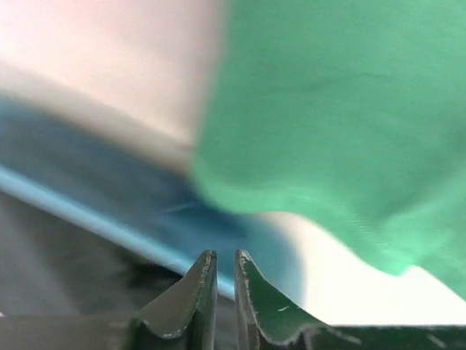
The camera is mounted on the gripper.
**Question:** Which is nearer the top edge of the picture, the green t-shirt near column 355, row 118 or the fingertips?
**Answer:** the green t-shirt near column 355, row 118

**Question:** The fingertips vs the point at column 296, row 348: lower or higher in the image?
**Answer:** higher

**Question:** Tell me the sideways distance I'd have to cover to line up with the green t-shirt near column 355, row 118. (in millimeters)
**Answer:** 58 mm right

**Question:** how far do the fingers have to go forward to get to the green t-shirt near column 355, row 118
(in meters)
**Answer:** 0.051 m

